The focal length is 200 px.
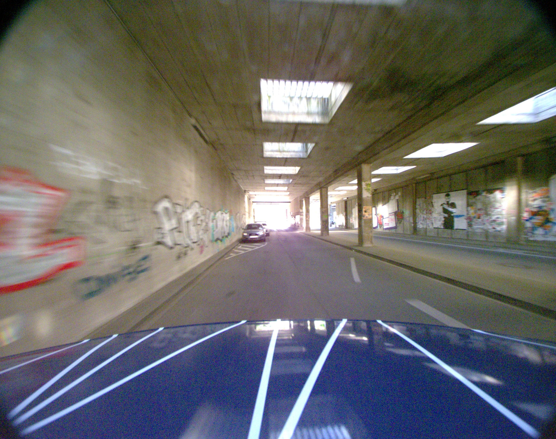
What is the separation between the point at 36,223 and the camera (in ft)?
6.88

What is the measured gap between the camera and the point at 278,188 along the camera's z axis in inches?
856

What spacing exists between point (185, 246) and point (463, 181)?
671 inches

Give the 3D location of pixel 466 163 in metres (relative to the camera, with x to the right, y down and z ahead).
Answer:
(11.56, -3.62, 12.07)

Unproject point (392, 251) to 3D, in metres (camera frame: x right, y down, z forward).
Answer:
(5.16, 1.35, 8.89)

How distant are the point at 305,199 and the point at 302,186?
4799mm

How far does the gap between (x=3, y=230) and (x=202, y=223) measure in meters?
5.59

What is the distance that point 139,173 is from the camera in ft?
12.5

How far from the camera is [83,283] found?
260 centimetres

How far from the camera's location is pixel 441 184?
578 inches

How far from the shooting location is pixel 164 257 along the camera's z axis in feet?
15.3

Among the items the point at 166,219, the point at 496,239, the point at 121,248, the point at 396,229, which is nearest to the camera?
the point at 121,248

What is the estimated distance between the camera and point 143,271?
12.6 ft

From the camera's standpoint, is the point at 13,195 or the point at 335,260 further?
the point at 335,260

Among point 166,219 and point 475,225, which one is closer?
point 166,219

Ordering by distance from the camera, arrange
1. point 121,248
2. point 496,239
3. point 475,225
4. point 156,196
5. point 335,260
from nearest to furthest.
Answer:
point 121,248
point 156,196
point 335,260
point 496,239
point 475,225

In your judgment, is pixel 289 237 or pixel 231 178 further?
pixel 289 237

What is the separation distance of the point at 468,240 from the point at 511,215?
9.20 feet

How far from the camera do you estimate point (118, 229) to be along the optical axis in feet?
10.6

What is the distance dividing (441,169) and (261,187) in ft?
46.8

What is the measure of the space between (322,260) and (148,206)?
610 centimetres

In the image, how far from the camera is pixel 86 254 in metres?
2.67

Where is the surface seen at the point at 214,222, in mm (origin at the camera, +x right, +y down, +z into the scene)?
(-2996, 22, 9046)
